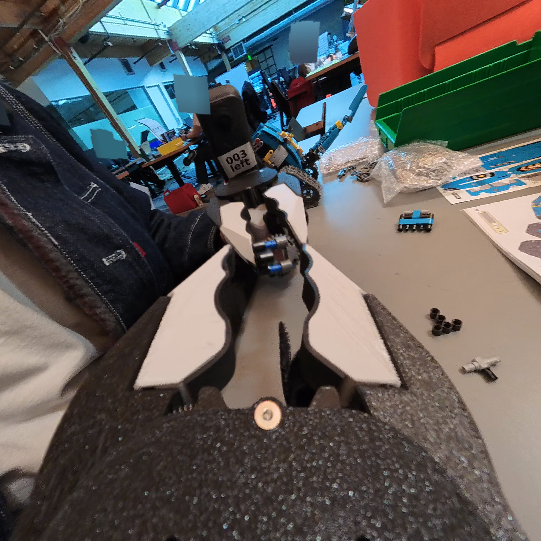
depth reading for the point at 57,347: 8.3in.
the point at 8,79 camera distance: 167.8in.
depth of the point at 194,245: 14.3in.
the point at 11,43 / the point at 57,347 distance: 274.5in.
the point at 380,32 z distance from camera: 22.4in.
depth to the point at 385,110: 21.2in.
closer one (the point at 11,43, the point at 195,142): The point at 195,142.
